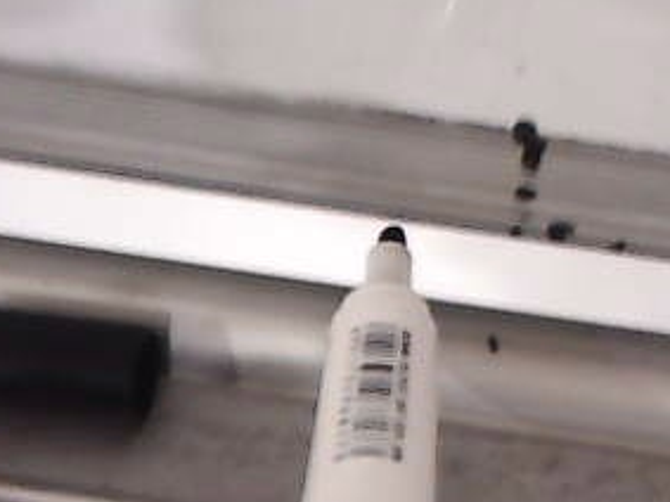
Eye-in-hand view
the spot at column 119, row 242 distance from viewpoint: 17.2 cm.
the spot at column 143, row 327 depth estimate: 15.9 cm.
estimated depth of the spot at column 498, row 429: 15.8 cm.
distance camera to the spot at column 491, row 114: 14.9 cm.
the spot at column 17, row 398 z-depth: 15.8 cm.
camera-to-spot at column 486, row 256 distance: 16.0 cm.
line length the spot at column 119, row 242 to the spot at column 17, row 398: 2.9 cm.
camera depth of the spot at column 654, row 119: 14.4 cm.
